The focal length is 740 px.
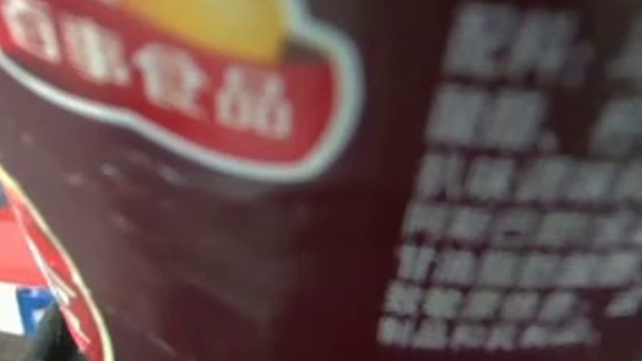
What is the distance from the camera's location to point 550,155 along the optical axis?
0.038 meters

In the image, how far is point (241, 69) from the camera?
3.6 cm

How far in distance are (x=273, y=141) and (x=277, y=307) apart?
13 mm

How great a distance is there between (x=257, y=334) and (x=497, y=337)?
0.015 metres

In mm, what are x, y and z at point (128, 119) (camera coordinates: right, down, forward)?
(-10, -3, 40)

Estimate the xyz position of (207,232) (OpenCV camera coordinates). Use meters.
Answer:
(-0.007, 0.003, 0.044)

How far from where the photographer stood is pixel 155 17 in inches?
1.39

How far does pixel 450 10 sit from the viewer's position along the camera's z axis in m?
0.034

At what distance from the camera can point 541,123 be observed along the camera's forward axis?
0.121ft

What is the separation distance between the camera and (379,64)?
0.035 meters

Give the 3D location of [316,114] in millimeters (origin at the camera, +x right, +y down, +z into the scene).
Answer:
(0, -3, 37)

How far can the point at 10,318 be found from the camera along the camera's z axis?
0.380 m

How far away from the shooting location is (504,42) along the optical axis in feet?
0.113

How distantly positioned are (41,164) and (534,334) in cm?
3.2

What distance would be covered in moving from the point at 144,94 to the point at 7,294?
14.96 inches

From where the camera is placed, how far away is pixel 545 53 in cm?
3.5
